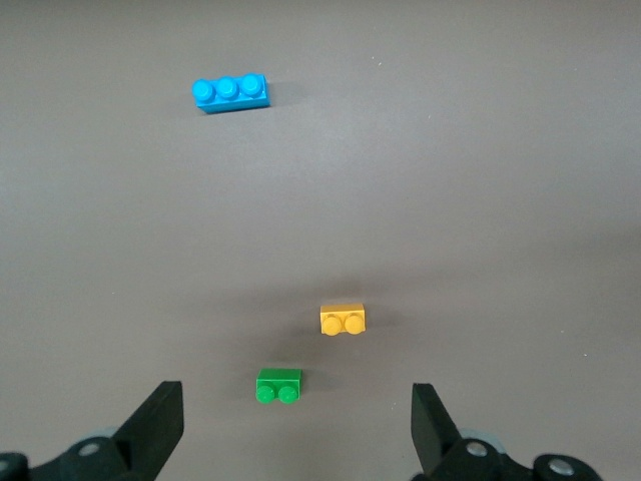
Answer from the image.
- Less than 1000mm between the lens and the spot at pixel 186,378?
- yes
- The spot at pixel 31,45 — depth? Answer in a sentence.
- Its depth is about 531mm.
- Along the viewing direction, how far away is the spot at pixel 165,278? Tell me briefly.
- Somewhere near 579mm.
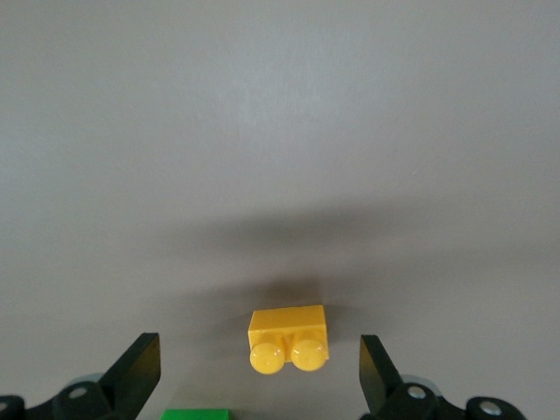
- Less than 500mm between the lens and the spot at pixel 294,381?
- yes
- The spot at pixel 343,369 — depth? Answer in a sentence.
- Its depth is about 313mm.
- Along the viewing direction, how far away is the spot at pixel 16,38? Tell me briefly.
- Somewhere near 263mm.
